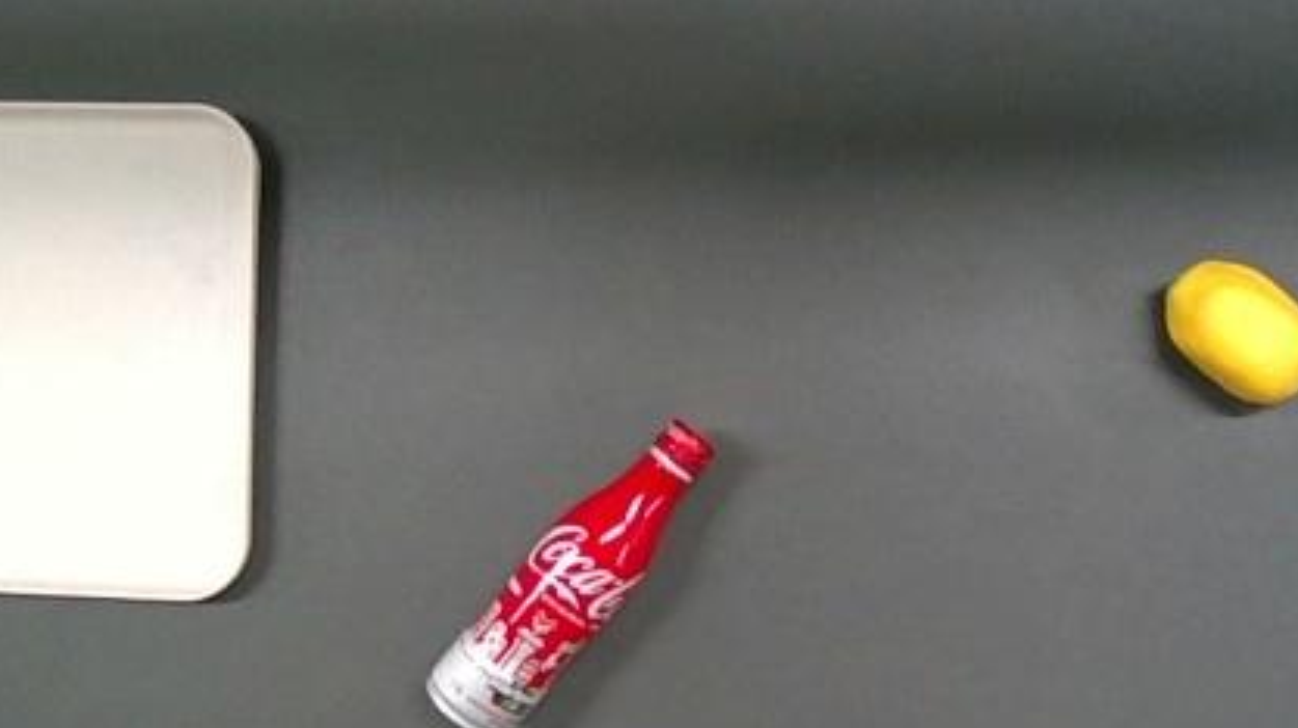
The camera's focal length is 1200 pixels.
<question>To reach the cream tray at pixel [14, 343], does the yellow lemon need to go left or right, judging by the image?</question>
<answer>Left.</answer>
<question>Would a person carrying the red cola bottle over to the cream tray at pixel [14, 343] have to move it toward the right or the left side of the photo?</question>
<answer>Left.</answer>
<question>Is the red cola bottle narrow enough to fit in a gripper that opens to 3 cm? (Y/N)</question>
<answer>N.</answer>
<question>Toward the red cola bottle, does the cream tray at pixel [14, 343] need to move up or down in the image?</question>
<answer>Down.</answer>
